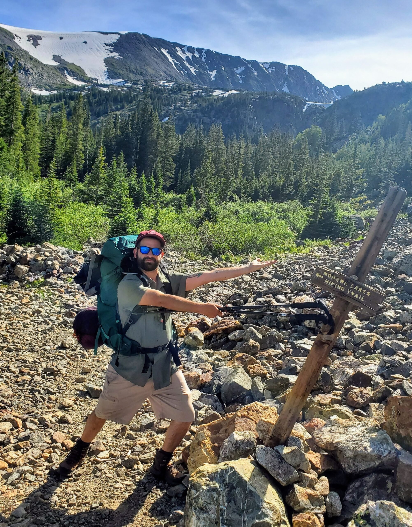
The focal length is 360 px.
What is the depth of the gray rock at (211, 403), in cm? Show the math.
Endpoints: (199, 397), (224, 412)
Actual size ≈ 38.2 cm
Size in pixels = √((224 − 199)² + (412 − 397)²) = 29 px
Distance from the camera = focal length × actual size / size in pixels = 360 × 38.2 / 29 = 474.2 cm
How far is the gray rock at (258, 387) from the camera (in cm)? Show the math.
Endpoints: (257, 375), (258, 401)
Actual size ≈ 32.4 cm
Size in pixels = √((258 − 257)² + (401 − 375)²) = 26 px
Distance from the camera = focal length × actual size / size in pixels = 360 × 32.4 / 26 = 448.6 cm
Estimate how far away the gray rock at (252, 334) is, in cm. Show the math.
Endpoints: (243, 336), (262, 336)
Actual size ≈ 34.5 cm
Size in pixels = 262 − 243 = 19 px
Distance from the camera = focal length × actual size / size in pixels = 360 × 34.5 / 19 = 653.7 cm
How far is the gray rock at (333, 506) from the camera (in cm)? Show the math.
Endpoints: (332, 491), (335, 516)
Actual size ≈ 18.5 cm
Size in pixels = √((335 − 332)² + (516 − 491)²) = 25 px
Distance from the camera = focal length × actual size / size in pixels = 360 × 18.5 / 25 = 266.4 cm
